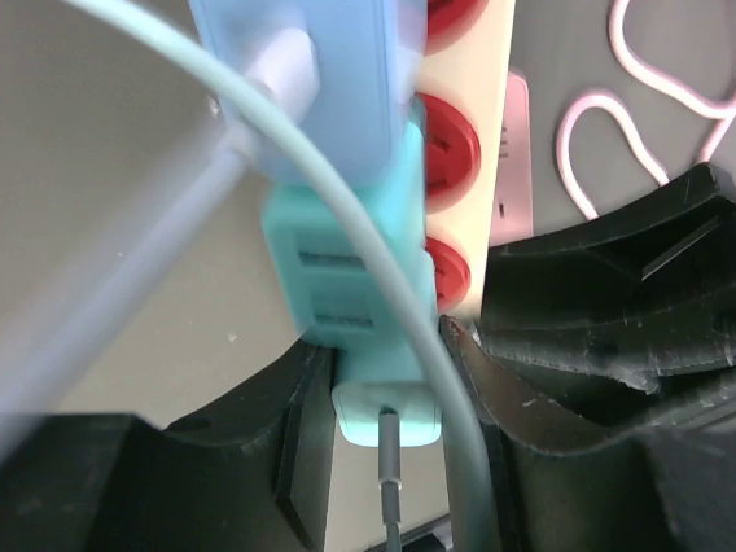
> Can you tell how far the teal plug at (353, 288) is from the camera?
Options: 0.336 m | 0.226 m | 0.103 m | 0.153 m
0.103 m
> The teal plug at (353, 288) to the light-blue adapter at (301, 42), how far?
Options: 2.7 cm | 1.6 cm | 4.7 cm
4.7 cm
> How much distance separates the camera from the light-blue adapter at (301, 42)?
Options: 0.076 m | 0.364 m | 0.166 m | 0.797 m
0.076 m
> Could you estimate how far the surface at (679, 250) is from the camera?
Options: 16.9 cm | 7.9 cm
16.9 cm
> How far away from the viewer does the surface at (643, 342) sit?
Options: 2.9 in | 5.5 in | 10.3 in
5.5 in
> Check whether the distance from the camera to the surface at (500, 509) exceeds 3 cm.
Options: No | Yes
Yes
